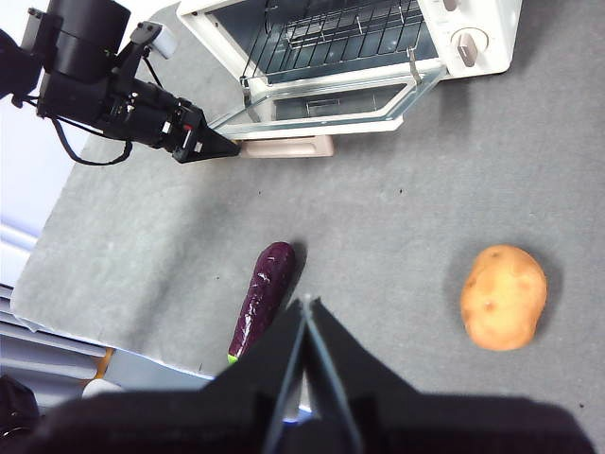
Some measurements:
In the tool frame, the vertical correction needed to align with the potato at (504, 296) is 11 cm down.
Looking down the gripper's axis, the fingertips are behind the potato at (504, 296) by 19 cm.
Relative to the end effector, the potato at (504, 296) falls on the right.
